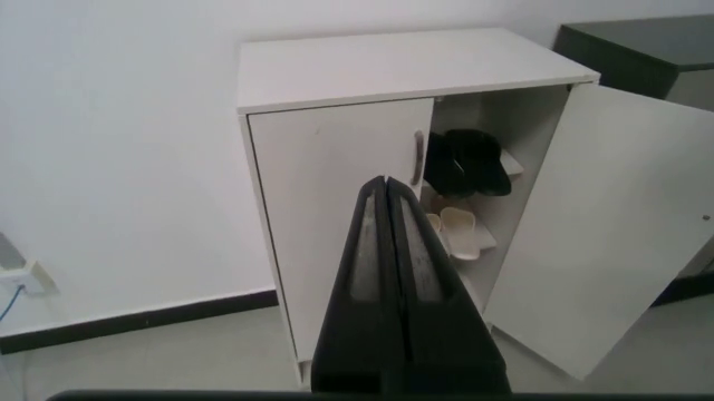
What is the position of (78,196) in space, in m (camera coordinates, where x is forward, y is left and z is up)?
(0.718, 0.543, 0.016)

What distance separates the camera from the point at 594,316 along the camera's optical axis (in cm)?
65.5

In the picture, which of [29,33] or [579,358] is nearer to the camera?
[29,33]

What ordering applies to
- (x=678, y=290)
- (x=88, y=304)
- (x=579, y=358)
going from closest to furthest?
(x=579, y=358)
(x=88, y=304)
(x=678, y=290)

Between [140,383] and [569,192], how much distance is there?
102.0 cm

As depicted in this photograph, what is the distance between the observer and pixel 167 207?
781 millimetres

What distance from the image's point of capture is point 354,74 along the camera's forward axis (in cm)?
47.5

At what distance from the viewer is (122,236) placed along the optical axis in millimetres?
800

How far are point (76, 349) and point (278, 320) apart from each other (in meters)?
0.519

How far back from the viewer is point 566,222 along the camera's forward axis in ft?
2.014

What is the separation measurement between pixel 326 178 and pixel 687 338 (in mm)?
1281

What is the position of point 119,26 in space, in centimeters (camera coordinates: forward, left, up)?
(55.9, 36.0, 27.4)

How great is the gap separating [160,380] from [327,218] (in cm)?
70.8

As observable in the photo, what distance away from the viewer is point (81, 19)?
1.785ft

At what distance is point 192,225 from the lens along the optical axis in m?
0.823

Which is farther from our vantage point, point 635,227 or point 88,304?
point 88,304

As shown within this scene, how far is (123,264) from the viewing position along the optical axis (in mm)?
852

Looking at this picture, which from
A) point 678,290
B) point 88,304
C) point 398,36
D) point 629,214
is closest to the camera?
point 629,214

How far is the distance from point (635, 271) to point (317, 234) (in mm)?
497

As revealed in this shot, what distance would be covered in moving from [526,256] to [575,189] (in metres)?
0.174

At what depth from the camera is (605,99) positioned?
1.616 ft

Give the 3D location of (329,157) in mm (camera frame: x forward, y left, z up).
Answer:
(467, 33, 60)

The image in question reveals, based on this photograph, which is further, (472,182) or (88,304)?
(88,304)
